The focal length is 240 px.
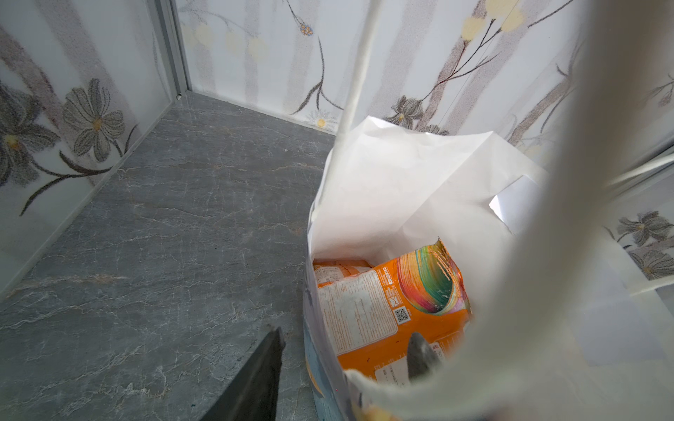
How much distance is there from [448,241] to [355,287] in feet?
0.360

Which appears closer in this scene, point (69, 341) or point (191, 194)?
point (69, 341)

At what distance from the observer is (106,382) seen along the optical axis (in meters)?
0.231

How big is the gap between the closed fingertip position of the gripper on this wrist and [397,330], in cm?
12.4

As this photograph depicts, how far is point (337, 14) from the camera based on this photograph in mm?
436

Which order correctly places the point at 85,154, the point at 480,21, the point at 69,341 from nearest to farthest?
1. the point at 69,341
2. the point at 85,154
3. the point at 480,21

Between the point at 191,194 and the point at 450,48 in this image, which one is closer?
the point at 191,194

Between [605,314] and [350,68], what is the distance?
0.517 m

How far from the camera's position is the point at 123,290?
27.5 centimetres

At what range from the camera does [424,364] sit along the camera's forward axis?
0.245 feet

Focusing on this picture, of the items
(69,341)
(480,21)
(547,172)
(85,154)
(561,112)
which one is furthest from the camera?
(561,112)

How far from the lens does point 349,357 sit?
7.59 inches

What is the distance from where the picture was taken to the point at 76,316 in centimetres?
25.1

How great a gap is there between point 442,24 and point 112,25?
1.789 feet

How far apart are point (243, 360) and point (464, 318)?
9.71 inches

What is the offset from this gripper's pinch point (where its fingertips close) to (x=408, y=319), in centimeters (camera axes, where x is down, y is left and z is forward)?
(3.9, -5.7, 10.9)

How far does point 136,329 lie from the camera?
25.9 cm

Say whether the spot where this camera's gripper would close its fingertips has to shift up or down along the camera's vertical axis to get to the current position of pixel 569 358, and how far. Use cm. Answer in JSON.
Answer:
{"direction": "down", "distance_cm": 4.6}

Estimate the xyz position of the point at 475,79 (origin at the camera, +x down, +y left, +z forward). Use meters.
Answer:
(-0.265, -0.290, 0.516)

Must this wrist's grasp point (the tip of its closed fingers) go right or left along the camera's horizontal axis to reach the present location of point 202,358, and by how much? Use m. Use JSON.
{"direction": "left", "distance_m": 0.159}

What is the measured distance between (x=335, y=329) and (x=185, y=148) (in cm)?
40.0

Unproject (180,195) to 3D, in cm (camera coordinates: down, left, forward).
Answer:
(-1.9, 25.5, 36.4)

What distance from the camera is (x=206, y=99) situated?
50.2 cm

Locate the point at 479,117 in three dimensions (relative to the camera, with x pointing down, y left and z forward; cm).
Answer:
(-20.9, -33.3, 57.7)

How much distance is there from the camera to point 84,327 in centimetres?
24.8

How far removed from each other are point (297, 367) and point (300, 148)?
37.5cm

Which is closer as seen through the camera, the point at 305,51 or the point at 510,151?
the point at 510,151
